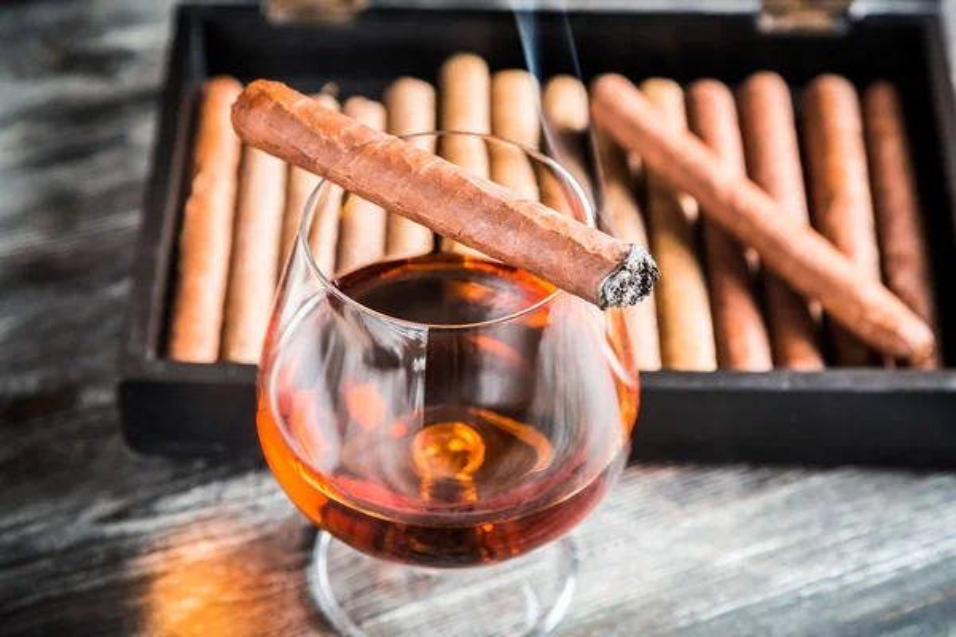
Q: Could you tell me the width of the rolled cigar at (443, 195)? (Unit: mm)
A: 15 mm
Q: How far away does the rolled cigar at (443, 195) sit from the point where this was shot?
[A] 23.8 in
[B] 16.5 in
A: [B] 16.5 in
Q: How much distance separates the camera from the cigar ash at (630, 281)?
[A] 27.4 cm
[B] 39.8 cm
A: [B] 39.8 cm
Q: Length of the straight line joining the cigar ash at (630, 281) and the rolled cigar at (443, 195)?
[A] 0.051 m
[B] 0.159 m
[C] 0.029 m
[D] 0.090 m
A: [A] 0.051 m
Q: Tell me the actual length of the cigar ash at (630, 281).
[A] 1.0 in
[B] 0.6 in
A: [B] 0.6 in
